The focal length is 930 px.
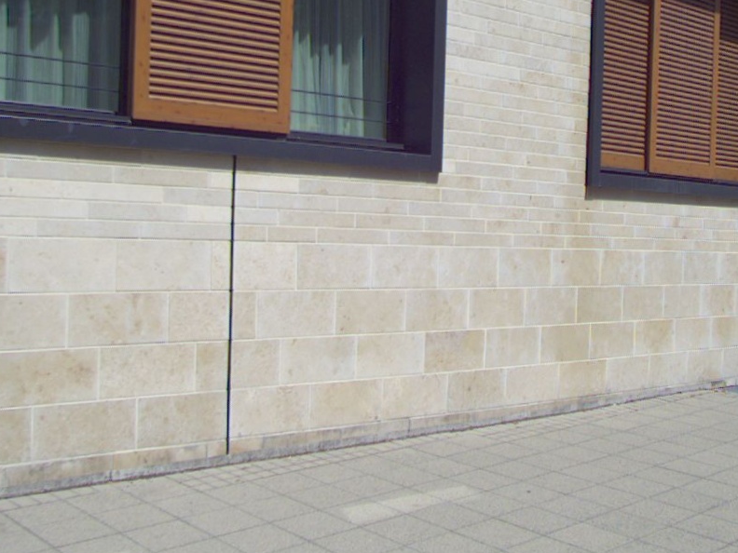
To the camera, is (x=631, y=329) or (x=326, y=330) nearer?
(x=326, y=330)

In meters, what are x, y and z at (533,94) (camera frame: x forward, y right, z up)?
(6.45, 1.16, 1.23)

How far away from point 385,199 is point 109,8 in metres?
1.97

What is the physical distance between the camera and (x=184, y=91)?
5178 millimetres

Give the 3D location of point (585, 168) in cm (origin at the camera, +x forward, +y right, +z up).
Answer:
(680, 160, 77)

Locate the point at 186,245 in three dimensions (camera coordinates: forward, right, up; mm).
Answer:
(5059, -993, 168)

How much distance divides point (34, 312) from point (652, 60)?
5286 mm

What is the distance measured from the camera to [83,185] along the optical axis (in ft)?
15.6

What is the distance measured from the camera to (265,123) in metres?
5.45

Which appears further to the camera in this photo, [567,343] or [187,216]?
[567,343]

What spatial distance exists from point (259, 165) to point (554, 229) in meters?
2.44

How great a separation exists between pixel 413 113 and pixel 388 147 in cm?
29

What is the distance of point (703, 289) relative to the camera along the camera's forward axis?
307 inches

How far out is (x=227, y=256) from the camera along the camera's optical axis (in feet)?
17.1

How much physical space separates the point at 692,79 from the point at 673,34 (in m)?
0.45

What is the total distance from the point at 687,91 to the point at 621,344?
2.32 meters

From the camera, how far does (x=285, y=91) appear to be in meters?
5.93

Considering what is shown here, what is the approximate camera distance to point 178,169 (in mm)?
4987

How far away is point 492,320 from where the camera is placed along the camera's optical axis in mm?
6352

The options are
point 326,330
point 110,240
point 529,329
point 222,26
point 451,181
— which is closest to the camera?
point 110,240

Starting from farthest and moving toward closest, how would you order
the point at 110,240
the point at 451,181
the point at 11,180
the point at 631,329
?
the point at 631,329
the point at 451,181
the point at 110,240
the point at 11,180

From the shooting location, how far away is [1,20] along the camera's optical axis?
5.02 m

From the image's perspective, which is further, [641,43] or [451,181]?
[641,43]
